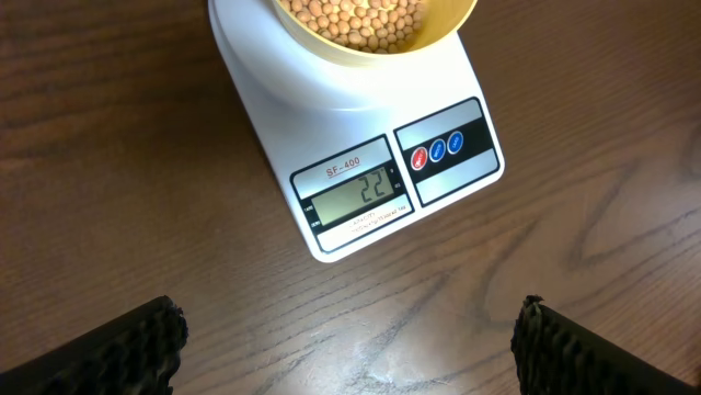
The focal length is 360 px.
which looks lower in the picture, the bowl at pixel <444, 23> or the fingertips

In the picture, the fingertips appear lower than the bowl at pixel <444, 23>.

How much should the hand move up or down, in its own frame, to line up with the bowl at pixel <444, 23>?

It's 72 millimetres up.

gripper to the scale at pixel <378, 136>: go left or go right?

Easy: right.

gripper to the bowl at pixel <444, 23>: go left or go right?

Easy: right.

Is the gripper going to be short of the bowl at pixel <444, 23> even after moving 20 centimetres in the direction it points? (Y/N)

N

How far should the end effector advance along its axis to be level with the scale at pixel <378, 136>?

152 millimetres.

